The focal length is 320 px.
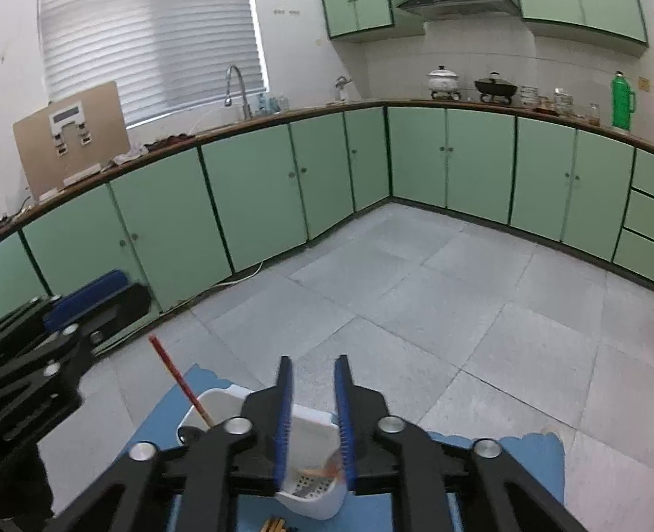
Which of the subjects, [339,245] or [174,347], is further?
[339,245]

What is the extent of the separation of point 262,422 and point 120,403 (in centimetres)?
130.3

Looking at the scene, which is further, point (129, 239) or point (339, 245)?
point (339, 245)

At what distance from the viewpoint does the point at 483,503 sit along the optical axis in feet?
0.163

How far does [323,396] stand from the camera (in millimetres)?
992

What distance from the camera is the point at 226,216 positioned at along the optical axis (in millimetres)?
1473

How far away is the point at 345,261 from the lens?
1715 mm

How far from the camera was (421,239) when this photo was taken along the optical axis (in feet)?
6.049

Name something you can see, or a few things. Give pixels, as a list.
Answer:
- slatted window blind [148, 20]

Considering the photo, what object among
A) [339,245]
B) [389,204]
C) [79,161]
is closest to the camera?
[79,161]

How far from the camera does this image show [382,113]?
81.10 inches

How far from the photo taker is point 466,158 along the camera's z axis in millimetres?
1796

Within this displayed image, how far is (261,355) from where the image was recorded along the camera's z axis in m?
1.179

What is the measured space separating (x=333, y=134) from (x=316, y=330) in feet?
3.847

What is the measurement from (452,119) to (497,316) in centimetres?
125.4

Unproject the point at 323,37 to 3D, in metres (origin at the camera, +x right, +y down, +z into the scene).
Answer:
(-0.007, -1.877, 2.107)

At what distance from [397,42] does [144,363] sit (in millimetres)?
2920

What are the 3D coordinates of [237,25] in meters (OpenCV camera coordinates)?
(-0.577, -1.643, 1.617)
